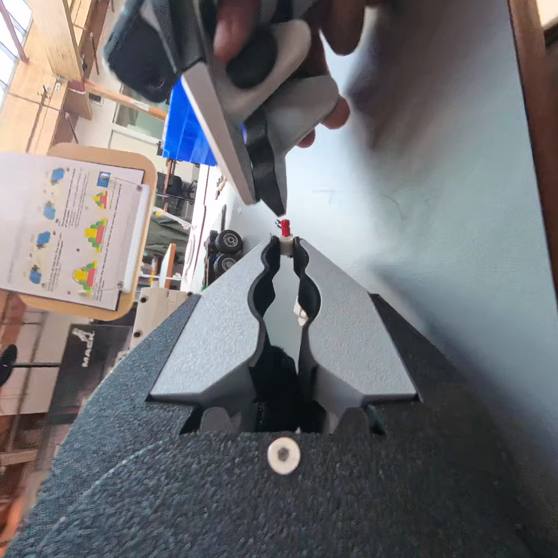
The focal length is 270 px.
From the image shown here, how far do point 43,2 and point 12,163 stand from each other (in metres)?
7.011

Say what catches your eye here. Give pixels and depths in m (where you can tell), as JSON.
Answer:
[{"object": "pale wooden board", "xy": [145, 236]}, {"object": "small white round Lego bush", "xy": [286, 244], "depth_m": 0.134}]

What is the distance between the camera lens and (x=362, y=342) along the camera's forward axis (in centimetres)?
7.8

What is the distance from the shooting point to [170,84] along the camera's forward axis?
203mm

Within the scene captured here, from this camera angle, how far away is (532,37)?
89mm

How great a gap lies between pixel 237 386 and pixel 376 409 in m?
0.034

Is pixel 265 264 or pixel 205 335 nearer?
pixel 205 335

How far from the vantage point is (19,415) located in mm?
5184

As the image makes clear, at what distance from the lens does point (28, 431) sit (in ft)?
17.023

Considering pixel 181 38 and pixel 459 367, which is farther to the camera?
pixel 181 38

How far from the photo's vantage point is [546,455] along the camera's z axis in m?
0.067

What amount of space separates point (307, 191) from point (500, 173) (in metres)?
0.129

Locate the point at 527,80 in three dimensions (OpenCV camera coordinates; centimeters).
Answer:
(8.2, -6.6, 8.2)

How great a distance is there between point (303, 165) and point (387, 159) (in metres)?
0.092

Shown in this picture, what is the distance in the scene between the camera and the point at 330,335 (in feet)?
0.263

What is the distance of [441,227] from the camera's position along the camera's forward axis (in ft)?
0.328

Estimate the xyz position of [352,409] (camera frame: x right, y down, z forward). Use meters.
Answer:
(0.017, 0.030, 0.061)

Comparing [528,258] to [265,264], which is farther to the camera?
[265,264]
